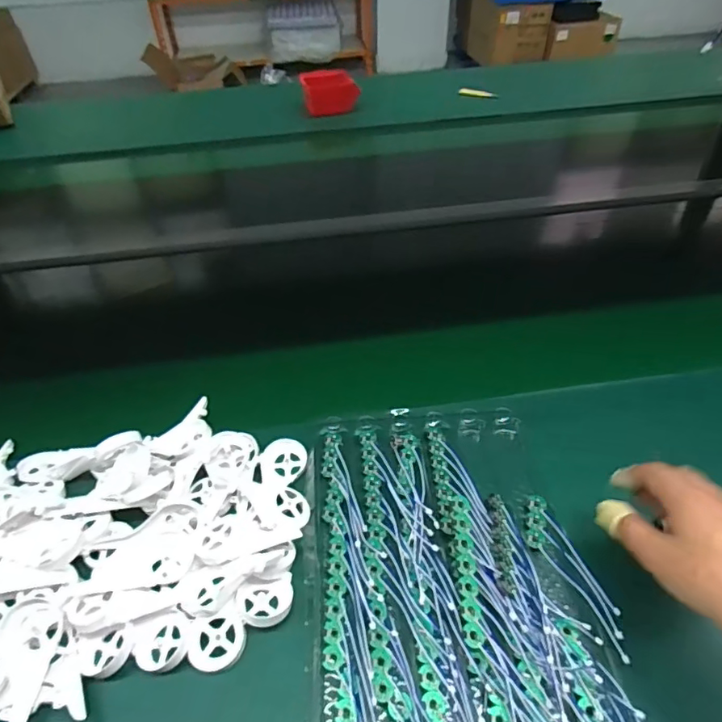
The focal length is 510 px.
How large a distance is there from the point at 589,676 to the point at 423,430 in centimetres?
25.0

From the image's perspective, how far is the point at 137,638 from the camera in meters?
0.410

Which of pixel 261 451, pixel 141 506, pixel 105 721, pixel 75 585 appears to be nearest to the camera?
pixel 105 721

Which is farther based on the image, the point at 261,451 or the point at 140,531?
the point at 261,451

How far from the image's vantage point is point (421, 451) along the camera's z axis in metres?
0.524

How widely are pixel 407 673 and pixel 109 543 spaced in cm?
28.2

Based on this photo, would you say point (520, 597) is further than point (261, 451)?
No

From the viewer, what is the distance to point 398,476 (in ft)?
1.655

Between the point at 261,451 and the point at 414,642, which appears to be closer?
the point at 414,642

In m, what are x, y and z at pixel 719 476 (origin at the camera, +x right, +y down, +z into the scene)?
(0.369, 0.119, 0.527)

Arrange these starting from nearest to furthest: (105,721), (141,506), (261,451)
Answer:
(105,721)
(141,506)
(261,451)

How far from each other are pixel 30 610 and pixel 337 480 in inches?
10.70

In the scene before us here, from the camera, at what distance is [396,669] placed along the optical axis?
388mm

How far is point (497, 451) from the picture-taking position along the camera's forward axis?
1.758ft

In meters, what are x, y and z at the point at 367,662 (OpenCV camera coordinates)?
(0.005, 0.228, 0.386)

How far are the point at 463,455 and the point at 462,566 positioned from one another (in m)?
0.126

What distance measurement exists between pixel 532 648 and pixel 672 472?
0.169m

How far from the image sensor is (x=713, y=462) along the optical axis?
21.03 inches

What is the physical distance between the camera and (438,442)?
53.1 centimetres

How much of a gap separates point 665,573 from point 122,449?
46.7 centimetres

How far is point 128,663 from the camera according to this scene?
398 mm

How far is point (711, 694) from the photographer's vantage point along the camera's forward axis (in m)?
0.525

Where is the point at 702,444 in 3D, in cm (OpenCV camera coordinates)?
(36.4, 8.9, 54.5)
